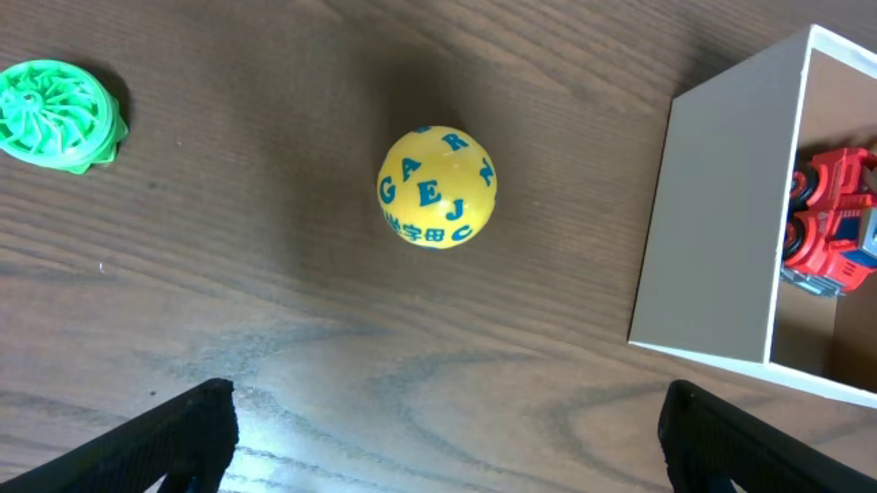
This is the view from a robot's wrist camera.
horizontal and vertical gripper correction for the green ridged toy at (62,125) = left by 18.2 cm; up by 3.2 cm
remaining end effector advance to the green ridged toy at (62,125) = 14.5 cm
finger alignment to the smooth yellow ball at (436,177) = left by 0.2 cm; up by 0.7 cm
